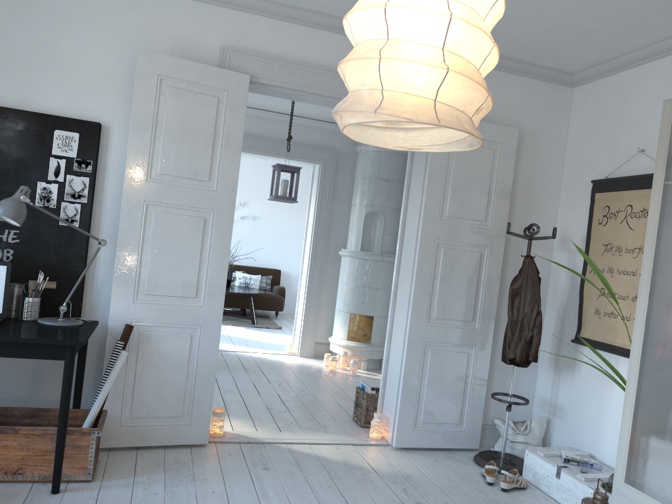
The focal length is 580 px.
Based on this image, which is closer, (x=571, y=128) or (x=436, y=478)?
(x=436, y=478)

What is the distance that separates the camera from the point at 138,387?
3.47 m

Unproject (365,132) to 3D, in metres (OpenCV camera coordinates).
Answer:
(0.07, -0.31, 1.37)

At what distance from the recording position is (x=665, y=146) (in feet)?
8.45

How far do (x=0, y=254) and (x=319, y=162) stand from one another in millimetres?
4159

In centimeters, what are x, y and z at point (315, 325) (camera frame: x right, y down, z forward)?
(-24, 76, 700)

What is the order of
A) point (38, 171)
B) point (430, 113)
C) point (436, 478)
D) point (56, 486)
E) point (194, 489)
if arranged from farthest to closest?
point (436, 478) → point (38, 171) → point (194, 489) → point (56, 486) → point (430, 113)

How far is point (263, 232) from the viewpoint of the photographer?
1082 centimetres

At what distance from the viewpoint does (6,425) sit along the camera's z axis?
3.13 meters

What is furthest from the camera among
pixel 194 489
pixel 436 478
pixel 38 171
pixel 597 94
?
pixel 597 94

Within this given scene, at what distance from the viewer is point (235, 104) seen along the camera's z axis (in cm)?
359

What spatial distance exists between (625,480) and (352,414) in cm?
238

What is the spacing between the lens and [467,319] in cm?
413

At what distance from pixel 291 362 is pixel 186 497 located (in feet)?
12.0

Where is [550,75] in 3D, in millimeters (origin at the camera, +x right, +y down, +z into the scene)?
(1564, -1360, 4235)

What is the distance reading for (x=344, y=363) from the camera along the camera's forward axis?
6493 millimetres

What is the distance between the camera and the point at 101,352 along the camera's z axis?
11.6ft

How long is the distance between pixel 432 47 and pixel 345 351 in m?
5.63

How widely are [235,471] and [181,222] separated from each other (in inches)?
58.8

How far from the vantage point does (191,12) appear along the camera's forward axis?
3567 millimetres

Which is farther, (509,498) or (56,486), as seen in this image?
(509,498)

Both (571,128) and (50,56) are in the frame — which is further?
(571,128)

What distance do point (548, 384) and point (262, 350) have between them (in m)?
3.72
